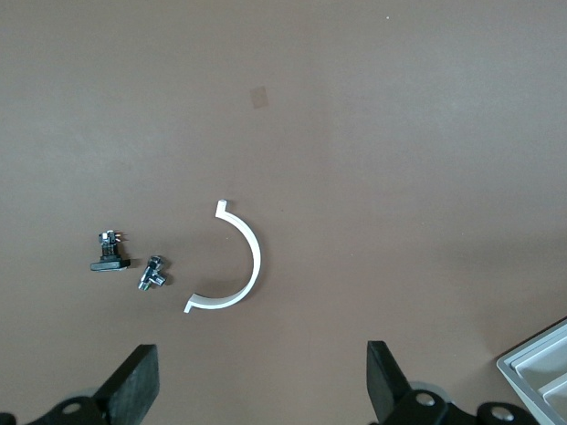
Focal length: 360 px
Could you work out the distance between the surface at (x=435, y=222) and the surface at (x=243, y=409)?
[A] 21.1 centimetres
[B] 10.1 centimetres
[C] 44.1 centimetres
[D] 4.8 centimetres
Answer: C
For this image, determine the depth of the surface at (x=435, y=222).
[A] 79.6 centimetres
[B] 52.8 centimetres
Answer: B
Distance of the surface at (x=225, y=9) from the lens?
[A] 97.9 centimetres
[B] 51.3 centimetres
Answer: B
